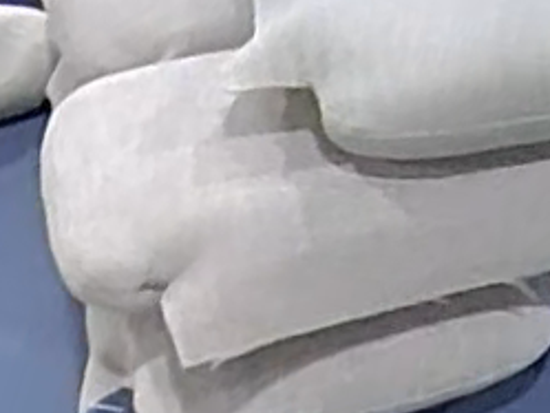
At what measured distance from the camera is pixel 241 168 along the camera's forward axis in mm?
540

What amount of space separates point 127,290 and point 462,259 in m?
0.133

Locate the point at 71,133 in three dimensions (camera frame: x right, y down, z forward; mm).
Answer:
(-92, -33, 594)

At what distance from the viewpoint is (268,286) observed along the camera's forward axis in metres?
0.504

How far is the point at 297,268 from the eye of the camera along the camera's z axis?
1.665 ft

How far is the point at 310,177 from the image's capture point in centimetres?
52.8

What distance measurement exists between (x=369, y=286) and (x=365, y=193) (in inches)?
1.52

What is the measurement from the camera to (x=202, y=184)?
529mm

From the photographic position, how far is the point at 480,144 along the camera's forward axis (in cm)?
50.9

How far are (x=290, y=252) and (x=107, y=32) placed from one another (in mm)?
258

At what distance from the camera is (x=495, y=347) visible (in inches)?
21.41

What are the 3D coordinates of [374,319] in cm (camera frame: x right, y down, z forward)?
(4.1, 4.6, 52.8)

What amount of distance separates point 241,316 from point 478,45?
0.141 metres

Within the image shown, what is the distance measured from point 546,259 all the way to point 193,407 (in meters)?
0.156

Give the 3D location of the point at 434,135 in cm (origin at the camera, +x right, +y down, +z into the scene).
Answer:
(6.2, -2.8, 50.5)

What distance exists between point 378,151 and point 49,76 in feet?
1.230

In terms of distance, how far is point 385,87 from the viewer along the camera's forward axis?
0.505m

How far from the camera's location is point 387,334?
53.7 cm
